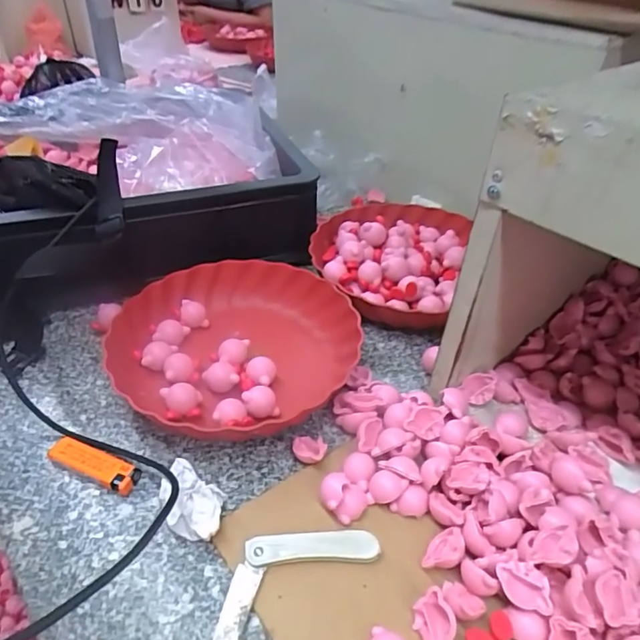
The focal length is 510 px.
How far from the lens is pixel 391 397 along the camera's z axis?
0.469 metres

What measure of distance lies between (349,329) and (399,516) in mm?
201

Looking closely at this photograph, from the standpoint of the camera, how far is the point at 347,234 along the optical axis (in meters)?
0.640

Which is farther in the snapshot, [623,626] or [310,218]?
[310,218]

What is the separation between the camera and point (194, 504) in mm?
390

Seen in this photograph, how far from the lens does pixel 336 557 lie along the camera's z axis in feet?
1.210

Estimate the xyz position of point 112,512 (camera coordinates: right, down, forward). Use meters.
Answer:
(-0.165, 0.153, 0.405)

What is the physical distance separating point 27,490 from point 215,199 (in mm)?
349

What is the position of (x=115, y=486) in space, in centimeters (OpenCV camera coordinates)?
(-16.7, 13.6, 41.6)

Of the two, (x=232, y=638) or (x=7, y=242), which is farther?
(x=7, y=242)

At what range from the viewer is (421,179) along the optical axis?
0.799 m

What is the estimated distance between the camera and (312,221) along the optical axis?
0.651m

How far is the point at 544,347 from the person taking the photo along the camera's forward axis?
51.7 centimetres

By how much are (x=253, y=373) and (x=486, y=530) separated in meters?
0.248

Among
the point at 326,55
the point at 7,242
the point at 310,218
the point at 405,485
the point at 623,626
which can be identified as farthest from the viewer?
the point at 326,55

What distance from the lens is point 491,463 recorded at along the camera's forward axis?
1.328ft

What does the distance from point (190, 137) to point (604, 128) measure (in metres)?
0.547

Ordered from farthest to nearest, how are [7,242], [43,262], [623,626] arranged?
[7,242], [43,262], [623,626]

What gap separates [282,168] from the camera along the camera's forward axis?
72.1 centimetres

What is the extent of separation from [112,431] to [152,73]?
1090 millimetres

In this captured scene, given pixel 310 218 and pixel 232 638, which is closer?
pixel 232 638

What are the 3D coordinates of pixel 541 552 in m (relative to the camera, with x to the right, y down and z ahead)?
(0.152, 0.160, 0.350)

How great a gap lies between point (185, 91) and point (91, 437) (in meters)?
0.576
